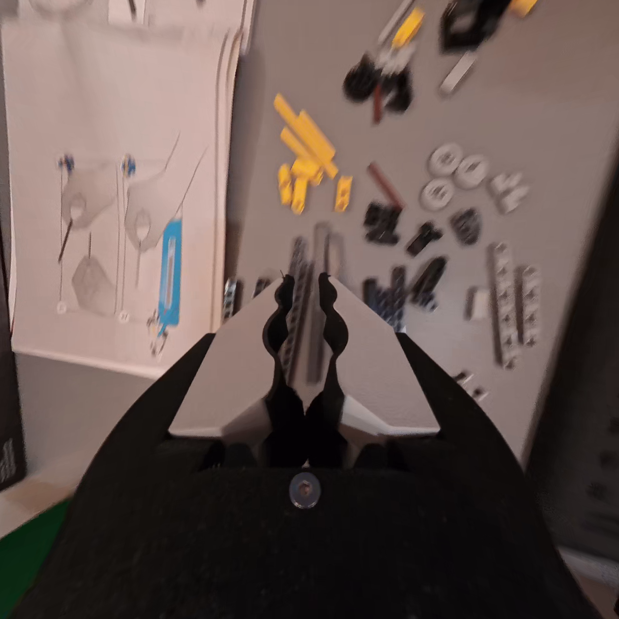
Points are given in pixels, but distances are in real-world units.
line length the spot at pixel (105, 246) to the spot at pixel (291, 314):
16.5 cm.
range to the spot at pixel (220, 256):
19.4 cm.
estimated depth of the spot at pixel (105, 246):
21.3 cm.
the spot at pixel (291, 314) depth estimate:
19.5 cm.
